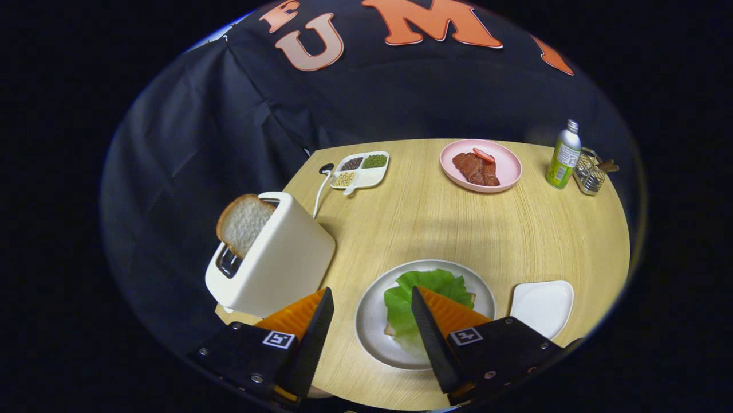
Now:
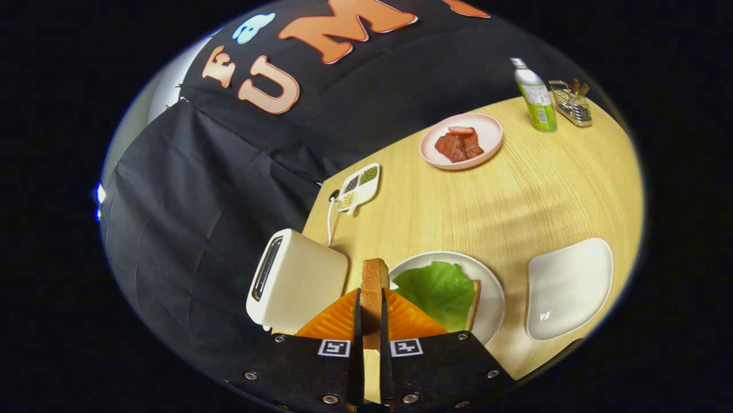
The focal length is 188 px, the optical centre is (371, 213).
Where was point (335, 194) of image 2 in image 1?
[328, 167]
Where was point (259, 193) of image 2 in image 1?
[242, 143]
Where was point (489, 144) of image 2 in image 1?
[506, 178]
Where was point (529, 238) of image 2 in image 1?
[518, 268]
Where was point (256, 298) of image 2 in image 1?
[225, 271]
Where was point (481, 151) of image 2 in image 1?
[497, 182]
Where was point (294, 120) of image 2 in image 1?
[312, 82]
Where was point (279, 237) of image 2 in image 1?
[272, 200]
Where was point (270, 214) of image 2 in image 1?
[244, 165]
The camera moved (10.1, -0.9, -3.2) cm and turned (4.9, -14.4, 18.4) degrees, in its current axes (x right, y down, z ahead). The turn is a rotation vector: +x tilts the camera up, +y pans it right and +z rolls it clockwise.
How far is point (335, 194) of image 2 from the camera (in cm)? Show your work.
In image 1: (328, 167)
Lens distortion: too large to triangulate
Depth by eye: about 68.4 cm
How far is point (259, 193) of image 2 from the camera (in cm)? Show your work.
In image 1: (242, 143)
Lens distortion: too large to triangulate
Depth by eye: about 93.1 cm
